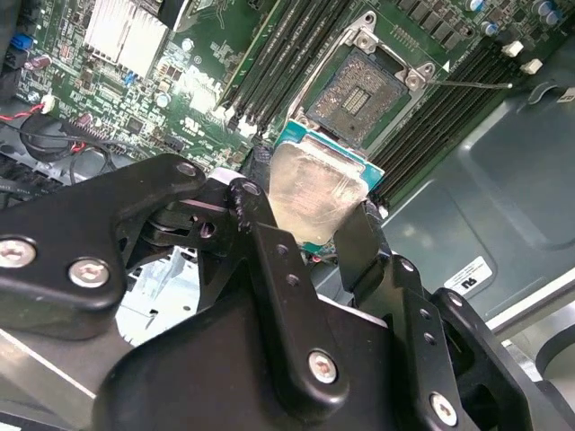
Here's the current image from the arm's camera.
The estimated depth of the cpu at (314,193) from the camera is 146 millimeters.
Measured in 3D, the distance from the point at (522,295) to the cpu at (314,193) is 123 millimeters.
The point at (39,184) sits 239 millimeters from the camera.
From the camera, the point at (166,112) is more distant than the point at (73,257) by 213 millimeters.
From the point at (166,112) to the point at (491,328) it is 258 millimeters.
The estimated distance from the point at (39,184) to the point at (235,55) is 161 millimeters.
Seen from the camera, the point at (235,55) lies at a depth of 249 millimeters.
In this photo, of the point at (522,295) and the point at (189,303), the one closer to the camera is the point at (522,295).
